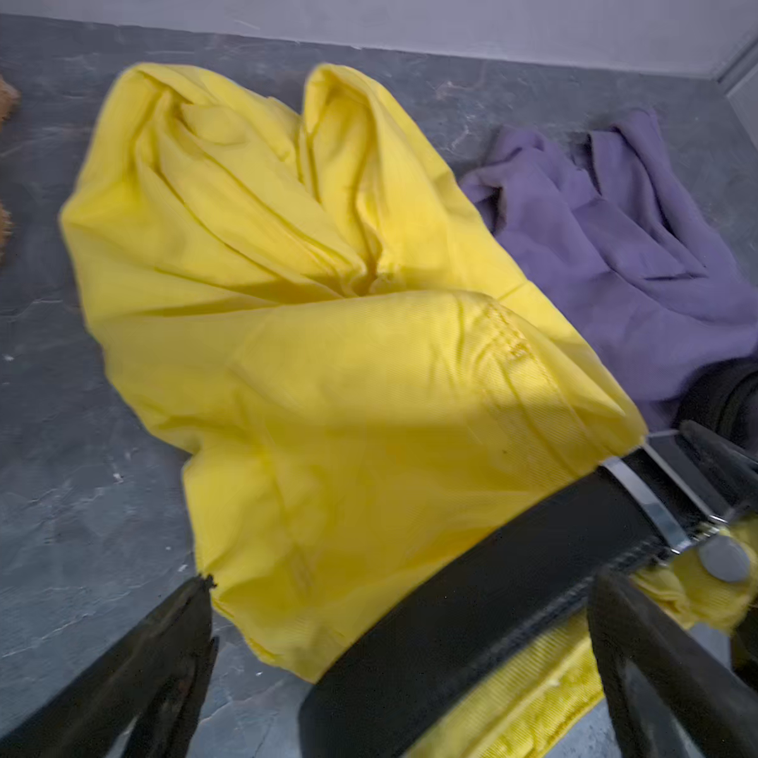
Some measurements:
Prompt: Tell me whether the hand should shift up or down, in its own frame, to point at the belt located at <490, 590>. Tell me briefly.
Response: Move the gripper down.

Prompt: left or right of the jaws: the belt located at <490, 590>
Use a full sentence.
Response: With the gripper as reference, the belt located at <490, 590> sits to the right.

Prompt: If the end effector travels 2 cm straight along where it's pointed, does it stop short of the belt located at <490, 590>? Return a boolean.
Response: true

